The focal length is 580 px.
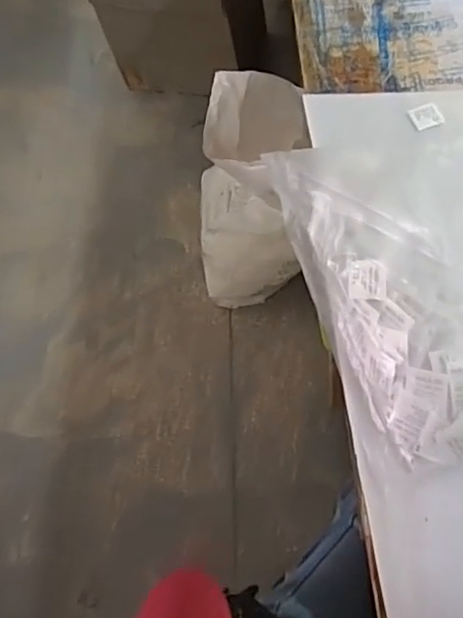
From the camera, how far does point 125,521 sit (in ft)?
4.37

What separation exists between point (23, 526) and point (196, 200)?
2.721ft

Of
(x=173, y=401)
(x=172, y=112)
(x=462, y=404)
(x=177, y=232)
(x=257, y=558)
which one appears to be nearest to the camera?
(x=462, y=404)

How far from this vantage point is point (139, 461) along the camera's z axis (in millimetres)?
1374

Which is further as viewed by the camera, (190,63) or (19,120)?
(19,120)

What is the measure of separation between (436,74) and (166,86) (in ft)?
4.12

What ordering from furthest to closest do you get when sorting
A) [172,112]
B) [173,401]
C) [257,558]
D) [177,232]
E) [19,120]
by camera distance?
1. [19,120]
2. [172,112]
3. [177,232]
4. [173,401]
5. [257,558]

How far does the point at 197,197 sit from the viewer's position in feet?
5.24

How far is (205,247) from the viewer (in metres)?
1.44

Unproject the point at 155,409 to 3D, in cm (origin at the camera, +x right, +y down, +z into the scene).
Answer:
(-16.0, 21.5, 141.8)

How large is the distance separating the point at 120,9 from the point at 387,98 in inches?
44.27

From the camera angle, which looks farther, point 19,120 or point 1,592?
point 19,120

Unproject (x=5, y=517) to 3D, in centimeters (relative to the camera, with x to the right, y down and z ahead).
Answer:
(-44.7, 40.9, 137.4)

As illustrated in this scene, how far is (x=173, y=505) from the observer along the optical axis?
4.347 ft

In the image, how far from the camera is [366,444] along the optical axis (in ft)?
1.85

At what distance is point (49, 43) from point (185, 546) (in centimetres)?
200.1

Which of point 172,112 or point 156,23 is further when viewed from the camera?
point 172,112

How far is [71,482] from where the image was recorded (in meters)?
1.38

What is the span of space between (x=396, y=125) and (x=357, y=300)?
0.29m

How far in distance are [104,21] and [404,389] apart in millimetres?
1510

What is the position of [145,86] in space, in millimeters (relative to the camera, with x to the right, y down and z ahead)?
(-281, -742, 1888)

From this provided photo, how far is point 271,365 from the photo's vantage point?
1415mm

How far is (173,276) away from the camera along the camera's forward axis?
1.52 m
